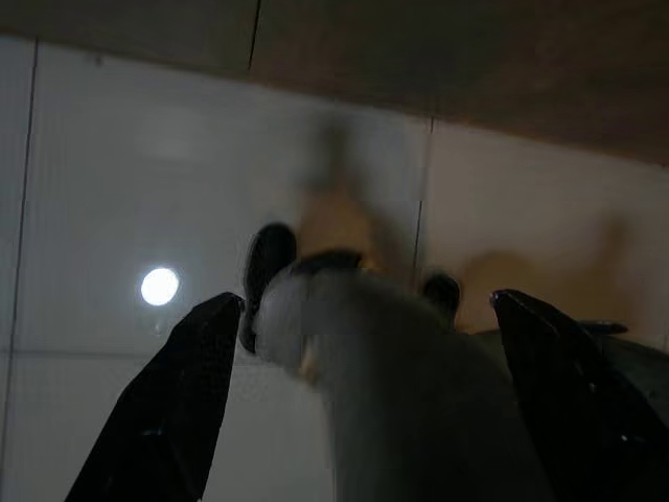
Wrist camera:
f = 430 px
distance from camera to the surface at (620, 210)? Answer in a sentence. -> Relative to the camera, the surface at (620, 210) sits at a depth of 799 mm.
does the camera sit more than 400 mm from the surface at (92, 49)
(yes/no) -> Yes
I need to know: is the surface at (504, 22) nearer the camera than the surface at (178, 360) is? (yes/no) -> No
Distance of the surface at (88, 182) from the lens? Answer in a sentence. -> The camera depth at the surface at (88, 182) is 528 mm.
